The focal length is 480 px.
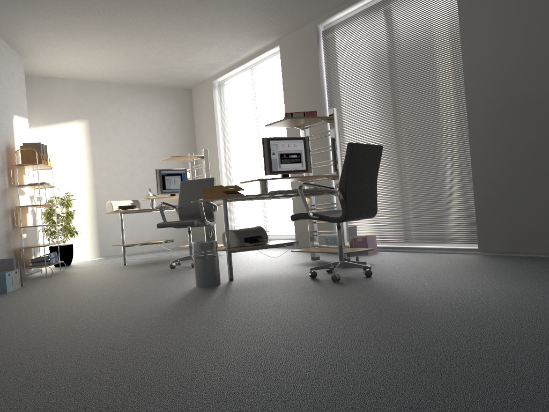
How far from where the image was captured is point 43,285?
4945 millimetres

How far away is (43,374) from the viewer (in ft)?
6.45

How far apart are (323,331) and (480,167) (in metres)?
2.95

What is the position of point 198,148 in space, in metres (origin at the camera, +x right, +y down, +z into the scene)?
(-1.44, -1.09, 9.02)

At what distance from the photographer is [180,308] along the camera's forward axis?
3.13m

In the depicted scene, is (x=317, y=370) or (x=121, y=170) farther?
(x=121, y=170)

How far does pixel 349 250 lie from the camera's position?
4.54m

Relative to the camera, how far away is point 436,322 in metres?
2.26

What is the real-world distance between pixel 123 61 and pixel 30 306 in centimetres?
457

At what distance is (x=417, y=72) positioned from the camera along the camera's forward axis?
506 centimetres

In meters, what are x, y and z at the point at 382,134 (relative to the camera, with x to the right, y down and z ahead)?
(1.25, -0.82, 5.50)

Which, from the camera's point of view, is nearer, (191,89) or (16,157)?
(16,157)

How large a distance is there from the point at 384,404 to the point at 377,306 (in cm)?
133

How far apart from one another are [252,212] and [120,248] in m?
2.38

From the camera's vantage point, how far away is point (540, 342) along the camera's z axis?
1.85 meters

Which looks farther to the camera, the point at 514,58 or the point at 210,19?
the point at 210,19

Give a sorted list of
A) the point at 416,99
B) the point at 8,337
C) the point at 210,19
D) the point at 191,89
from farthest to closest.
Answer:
the point at 191,89, the point at 210,19, the point at 416,99, the point at 8,337

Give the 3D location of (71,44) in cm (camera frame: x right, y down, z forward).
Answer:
(-271, -214, 632)

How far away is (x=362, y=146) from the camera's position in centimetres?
364

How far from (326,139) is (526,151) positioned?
258cm

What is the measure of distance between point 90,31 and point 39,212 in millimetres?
3033

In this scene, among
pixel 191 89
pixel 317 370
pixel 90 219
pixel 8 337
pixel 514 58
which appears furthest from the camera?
pixel 191 89

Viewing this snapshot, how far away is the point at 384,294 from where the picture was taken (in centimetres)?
302
